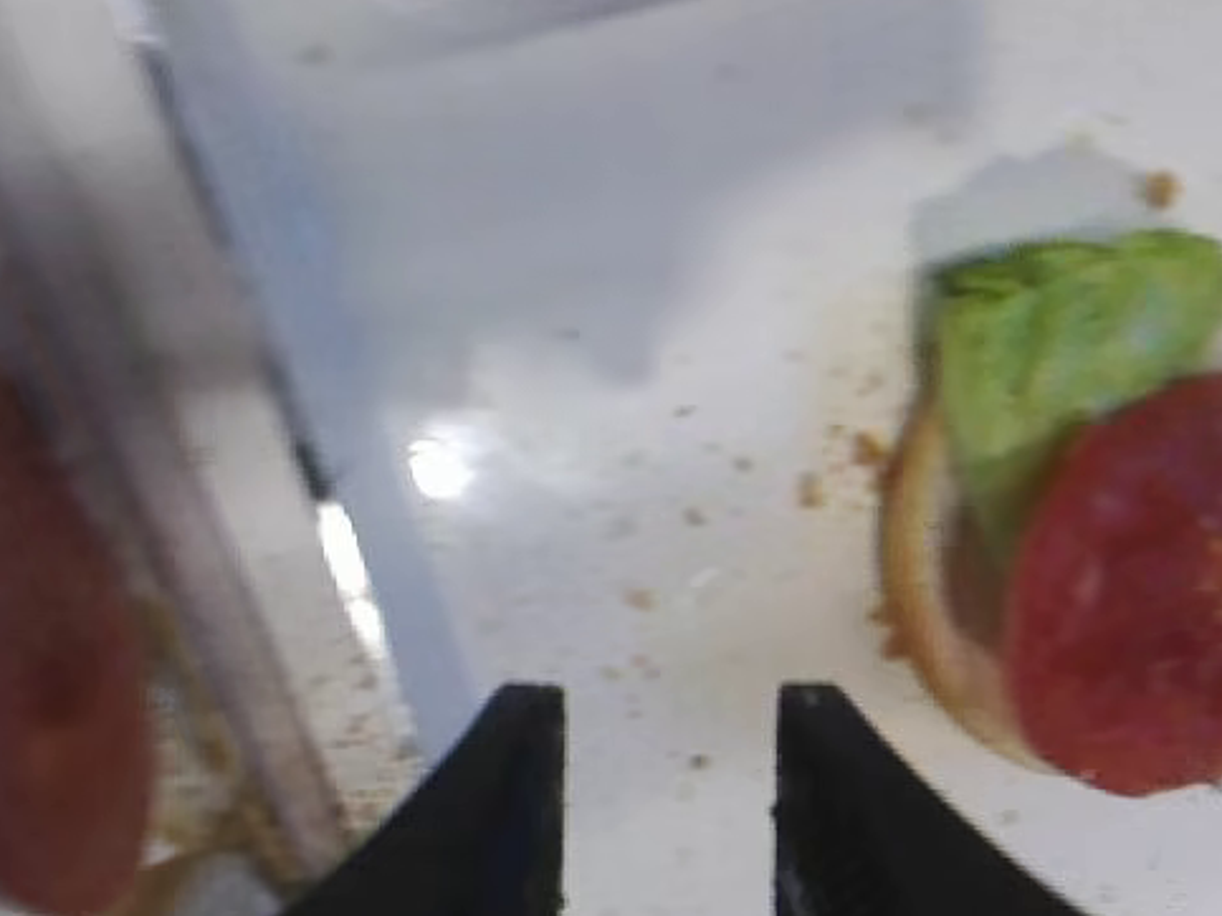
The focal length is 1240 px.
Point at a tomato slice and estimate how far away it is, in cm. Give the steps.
Position in the image: (1197, 565)
Edge pixels: (1166, 387), (1209, 780)
Apparent size = √((1209 - 1166)² + (780 - 387)²) = 395 px
Real size ≈ 6.4 cm
Depth = focal length × real size / apparent size = 1240 × 6.4 / 395 = 20.1 cm
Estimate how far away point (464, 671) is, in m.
0.201
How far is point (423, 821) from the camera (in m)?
0.089
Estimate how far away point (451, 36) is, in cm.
16.9
